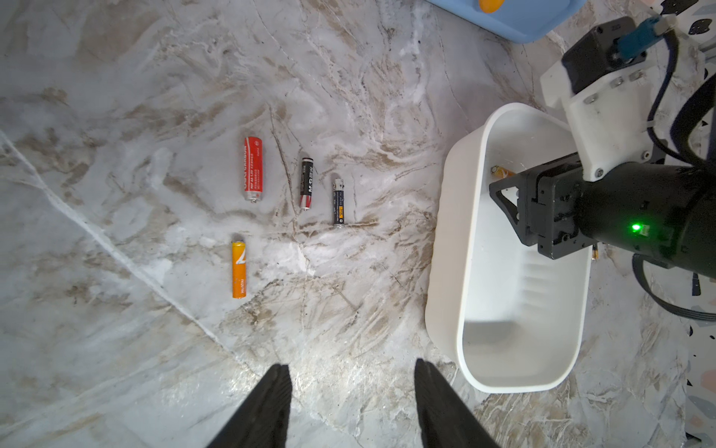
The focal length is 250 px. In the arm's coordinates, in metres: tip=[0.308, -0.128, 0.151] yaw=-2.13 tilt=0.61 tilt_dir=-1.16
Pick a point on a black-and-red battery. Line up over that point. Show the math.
Black-and-red battery: at (306, 183)
Where the gripper would land: (297, 296)
Error right in the picture ≈ 0.007 m
Error up in the picture ≈ 0.095 m
Picture right, in the arm's axes = (cos(yaw), sin(yaw)) = (cos(-2.13), sin(-2.13)) = (-0.531, -0.848)
Picture up, in the arm's axes = (-sin(yaw), cos(yaw)) = (0.848, -0.531)
Move = error right * picture right + error up * picture up = 0.007 * (-0.531, -0.848) + 0.095 * (0.848, -0.531) = (0.077, -0.056) m
New position = tip + move = (0.308, -0.128) + (0.077, -0.056) = (0.385, -0.184) m
Length of the move = sqrt(0.077^2 + (-0.056)^2) = 0.095 m
Lined up to begin with (within 0.02 m)? 0.095 >= 0.02, so no
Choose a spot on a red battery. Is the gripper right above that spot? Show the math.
Red battery: at (253, 169)
Where the gripper would land: (297, 296)
Error right in the picture ≈ -0.038 m
Error up in the picture ≈ 0.102 m
Picture right, in the arm's axes = (cos(yaw), sin(yaw)) = (cos(-2.13), sin(-2.13)) = (-0.531, -0.848)
Picture up, in the arm's axes = (-sin(yaw), cos(yaw)) = (0.848, -0.531)
Move = error right * picture right + error up * picture up = -0.038 * (-0.531, -0.848) + 0.102 * (0.848, -0.531) = (0.107, -0.022) m
New position = tip + move = (0.308, -0.128) + (0.107, -0.022) = (0.415, -0.150) m
Length of the move = sqrt(0.107^2 + (-0.022)^2) = 0.109 m
Lined up (within 0.02 m)? 0.109 >= 0.02, so no
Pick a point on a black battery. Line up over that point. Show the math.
Black battery: at (339, 202)
Where the gripper would land: (297, 296)
Error right in the picture ≈ 0.037 m
Error up in the picture ≈ 0.081 m
Picture right, in the arm's axes = (cos(yaw), sin(yaw)) = (cos(-2.13), sin(-2.13)) = (-0.531, -0.848)
Picture up, in the arm's axes = (-sin(yaw), cos(yaw)) = (0.848, -0.531)
Move = error right * picture right + error up * picture up = 0.037 * (-0.531, -0.848) + 0.081 * (0.848, -0.531) = (0.049, -0.074) m
New position = tip + move = (0.308, -0.128) + (0.049, -0.074) = (0.357, -0.202) m
Length of the move = sqrt(0.049^2 + (-0.074)^2) = 0.089 m
Lined up to begin with (within 0.02 m)? 0.089 >= 0.02, so no
